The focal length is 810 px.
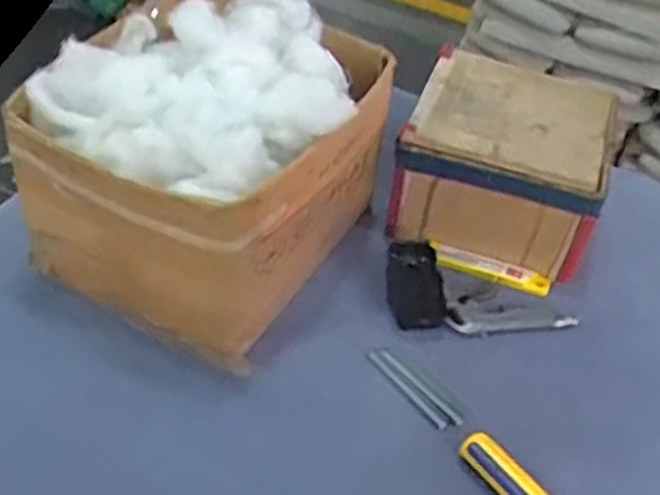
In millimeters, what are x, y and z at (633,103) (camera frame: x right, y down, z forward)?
(617, -293, 1634)

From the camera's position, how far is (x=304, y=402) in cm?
72.6

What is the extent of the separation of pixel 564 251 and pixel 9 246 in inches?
22.70

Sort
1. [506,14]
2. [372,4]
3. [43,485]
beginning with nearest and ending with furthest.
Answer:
1. [43,485]
2. [506,14]
3. [372,4]

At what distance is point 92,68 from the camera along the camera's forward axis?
697 millimetres

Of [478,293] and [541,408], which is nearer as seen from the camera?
[541,408]

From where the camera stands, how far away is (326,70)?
724mm

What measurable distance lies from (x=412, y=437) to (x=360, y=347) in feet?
0.359

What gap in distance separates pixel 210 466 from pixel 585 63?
1.276 meters

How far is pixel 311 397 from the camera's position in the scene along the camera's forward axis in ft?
2.399

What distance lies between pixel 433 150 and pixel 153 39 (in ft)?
0.984

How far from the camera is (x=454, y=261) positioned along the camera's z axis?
0.874m

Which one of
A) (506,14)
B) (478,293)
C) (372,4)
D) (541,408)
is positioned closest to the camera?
(541,408)

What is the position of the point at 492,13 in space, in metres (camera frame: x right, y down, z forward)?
(0.352, -0.507, 1.740)

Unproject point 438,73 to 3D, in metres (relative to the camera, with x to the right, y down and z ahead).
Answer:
(0.130, -0.208, 0.964)

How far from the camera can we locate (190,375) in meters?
0.727

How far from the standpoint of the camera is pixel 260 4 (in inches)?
30.10

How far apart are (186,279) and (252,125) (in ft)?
0.473

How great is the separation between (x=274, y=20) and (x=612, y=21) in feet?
3.046

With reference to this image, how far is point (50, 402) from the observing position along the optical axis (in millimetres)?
708

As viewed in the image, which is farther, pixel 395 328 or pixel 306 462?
pixel 395 328

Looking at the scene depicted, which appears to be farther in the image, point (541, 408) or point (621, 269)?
point (621, 269)

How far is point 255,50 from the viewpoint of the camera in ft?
2.436
